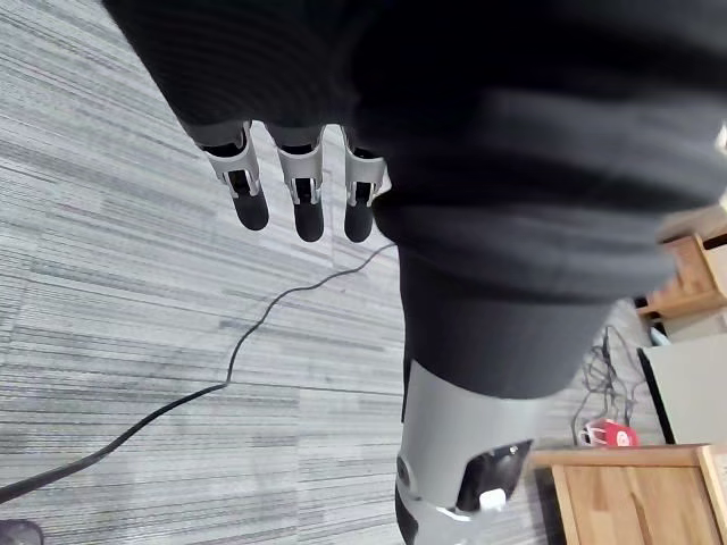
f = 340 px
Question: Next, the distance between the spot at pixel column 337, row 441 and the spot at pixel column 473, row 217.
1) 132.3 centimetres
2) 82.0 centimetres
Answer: 2

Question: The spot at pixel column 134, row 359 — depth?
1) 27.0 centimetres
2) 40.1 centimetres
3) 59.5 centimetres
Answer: 3

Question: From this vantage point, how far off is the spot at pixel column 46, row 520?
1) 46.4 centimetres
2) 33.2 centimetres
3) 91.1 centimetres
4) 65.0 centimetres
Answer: 1

